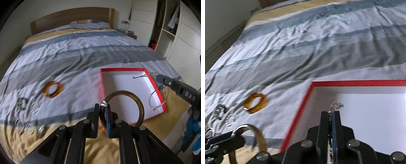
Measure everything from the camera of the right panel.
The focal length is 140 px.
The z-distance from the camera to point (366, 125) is 23 centimetres.
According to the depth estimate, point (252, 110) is 39 centimetres from the camera.
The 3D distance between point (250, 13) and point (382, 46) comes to 215 centimetres.
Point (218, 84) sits 66 centimetres from the camera.
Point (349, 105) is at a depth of 28 centimetres.
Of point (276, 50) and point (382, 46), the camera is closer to point (382, 46).
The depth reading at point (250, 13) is 195 centimetres.
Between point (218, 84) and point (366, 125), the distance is 72 centimetres.
